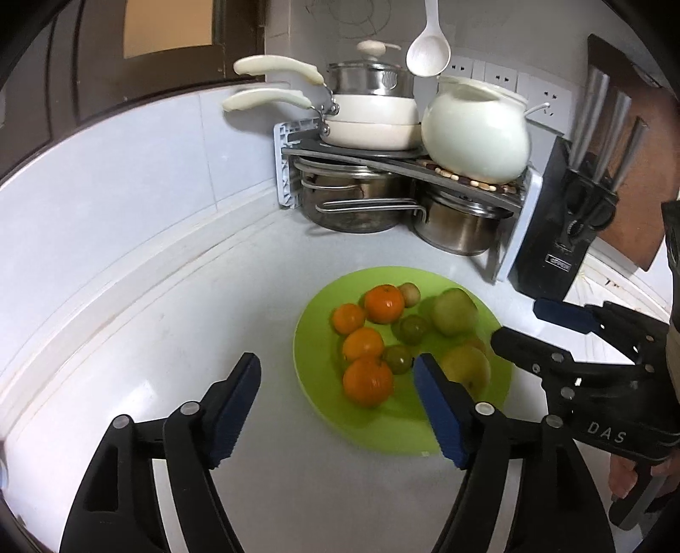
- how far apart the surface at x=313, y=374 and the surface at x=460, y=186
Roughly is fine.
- 27 cm
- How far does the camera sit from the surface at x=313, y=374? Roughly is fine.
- 21 cm
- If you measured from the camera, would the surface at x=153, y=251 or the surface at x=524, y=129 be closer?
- the surface at x=524, y=129
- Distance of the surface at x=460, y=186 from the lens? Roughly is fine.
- 27 cm
